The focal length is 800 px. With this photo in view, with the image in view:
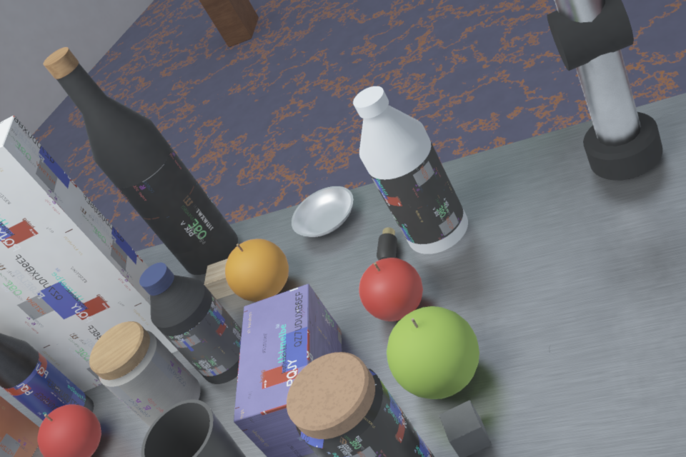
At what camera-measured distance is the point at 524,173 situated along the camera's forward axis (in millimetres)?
837

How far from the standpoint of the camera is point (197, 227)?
36.25 inches

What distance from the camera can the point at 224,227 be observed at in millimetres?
956

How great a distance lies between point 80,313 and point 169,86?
293.6 centimetres

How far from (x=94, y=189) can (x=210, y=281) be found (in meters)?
2.497

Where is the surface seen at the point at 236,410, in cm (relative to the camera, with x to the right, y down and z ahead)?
(-9.1, 15.5, 67.4)

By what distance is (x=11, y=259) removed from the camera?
0.774m

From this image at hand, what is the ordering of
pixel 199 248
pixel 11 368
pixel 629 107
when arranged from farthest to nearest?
pixel 199 248
pixel 11 368
pixel 629 107

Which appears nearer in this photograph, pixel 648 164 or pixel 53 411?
pixel 648 164

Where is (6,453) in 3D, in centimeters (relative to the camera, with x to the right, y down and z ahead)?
(-35.5, 23.7, 83.8)

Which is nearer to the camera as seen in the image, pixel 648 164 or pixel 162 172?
pixel 648 164

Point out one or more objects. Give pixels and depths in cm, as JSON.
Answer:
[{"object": "bottle", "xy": [194, 323], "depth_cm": 75.9}, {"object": "box", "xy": [276, 363], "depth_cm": 69.3}]

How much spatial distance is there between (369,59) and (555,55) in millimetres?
763

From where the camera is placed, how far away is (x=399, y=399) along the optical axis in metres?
0.701

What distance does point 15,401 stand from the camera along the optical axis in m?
0.947

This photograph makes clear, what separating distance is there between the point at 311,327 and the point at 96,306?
0.254 m

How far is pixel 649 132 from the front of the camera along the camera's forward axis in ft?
2.448

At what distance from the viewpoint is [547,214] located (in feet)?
2.559
